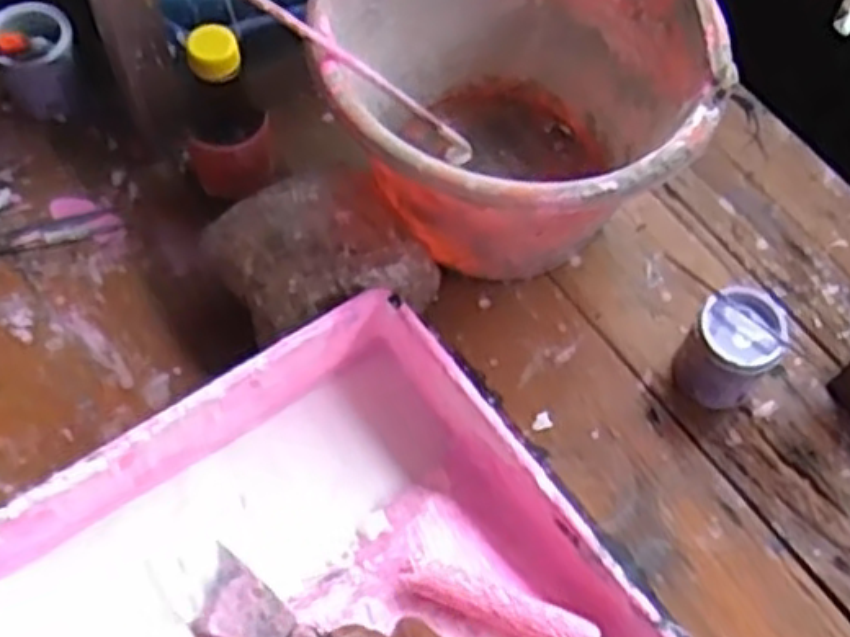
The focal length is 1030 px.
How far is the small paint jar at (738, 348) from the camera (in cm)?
65.4
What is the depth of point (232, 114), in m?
0.639
